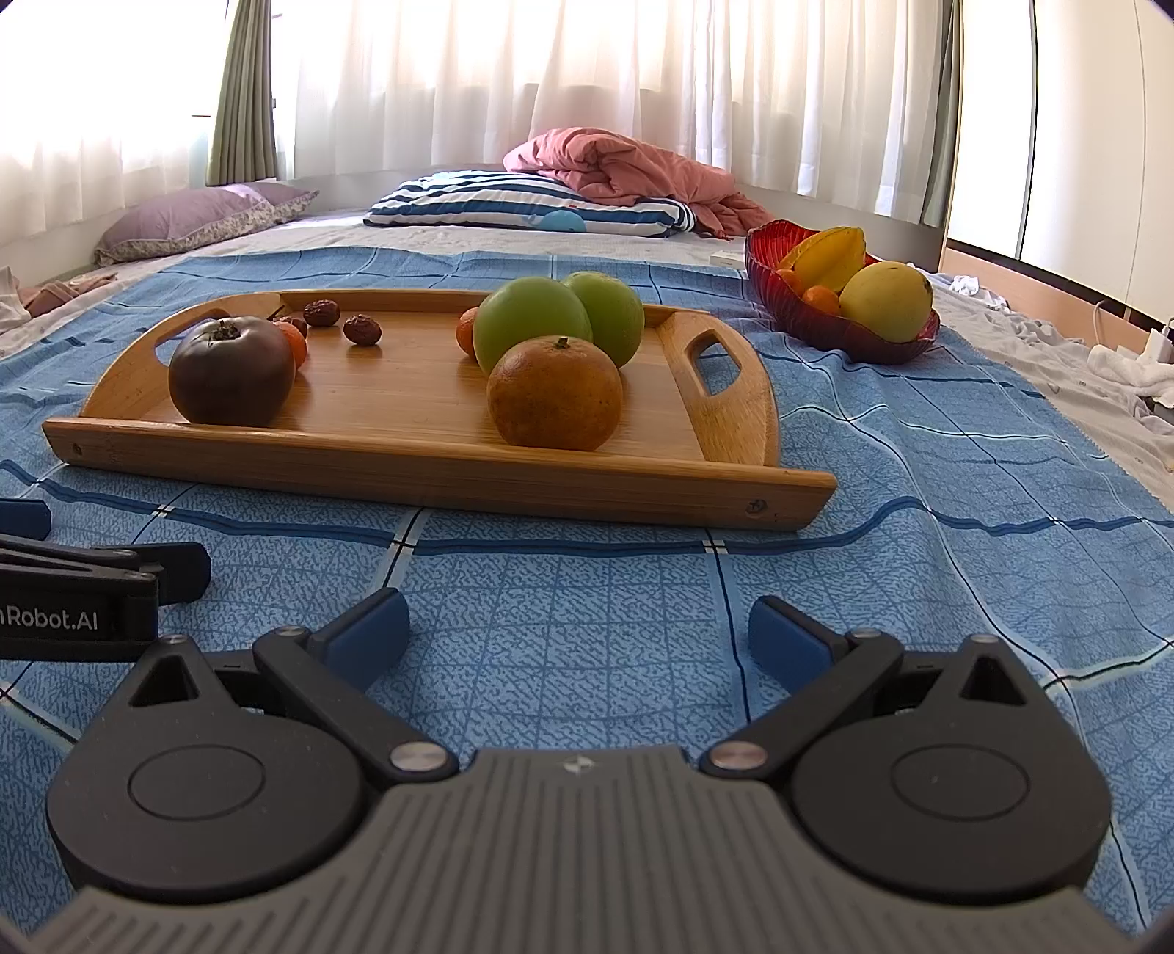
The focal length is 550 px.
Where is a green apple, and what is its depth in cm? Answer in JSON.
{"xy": [523, 310], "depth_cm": 24.0}
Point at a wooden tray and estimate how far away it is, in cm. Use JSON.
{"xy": [393, 422], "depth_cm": 24.2}
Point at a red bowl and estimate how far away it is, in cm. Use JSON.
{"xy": [829, 332], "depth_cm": 42.8}
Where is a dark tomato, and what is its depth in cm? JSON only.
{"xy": [230, 372], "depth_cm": 20.0}
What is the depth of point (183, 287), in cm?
47.6
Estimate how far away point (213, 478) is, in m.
0.19
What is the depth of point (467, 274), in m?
0.55
